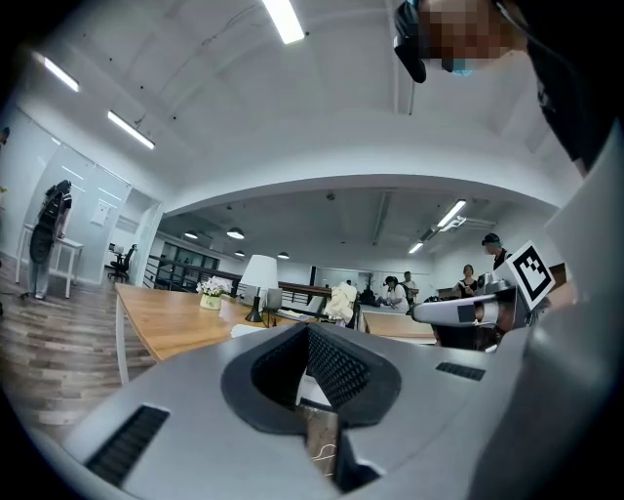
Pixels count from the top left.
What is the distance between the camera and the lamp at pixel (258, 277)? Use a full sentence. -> In this image, the depth of the lamp at pixel (258, 277) is roughly 0.72m.
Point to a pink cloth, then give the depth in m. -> This image doesn't seem to have a pink cloth in it.
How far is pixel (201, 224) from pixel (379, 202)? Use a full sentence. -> The distance from pixel (201, 224) to pixel (379, 202) is 6.40m.
